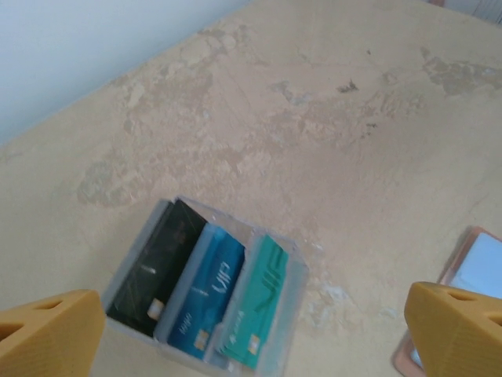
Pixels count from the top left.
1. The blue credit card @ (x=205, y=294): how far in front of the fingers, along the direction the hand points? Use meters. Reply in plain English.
Depth-wise, along the approach, the blue credit card @ (x=205, y=294) lies in front of the fingers by 0.088 m.
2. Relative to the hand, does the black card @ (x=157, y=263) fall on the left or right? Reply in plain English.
For alignment with the black card @ (x=157, y=263), the direction of travel is left.
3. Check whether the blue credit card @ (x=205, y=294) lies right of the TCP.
No.
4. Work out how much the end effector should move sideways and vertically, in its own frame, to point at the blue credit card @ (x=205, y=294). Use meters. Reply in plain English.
The alignment correction needed for the blue credit card @ (x=205, y=294) in gripper coordinates is 0.031 m to the left and 0.089 m down.
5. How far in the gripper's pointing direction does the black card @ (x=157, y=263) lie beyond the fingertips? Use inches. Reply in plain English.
Looking down the gripper's axis, the fingertips are behind the black card @ (x=157, y=263) by 3.7 in.
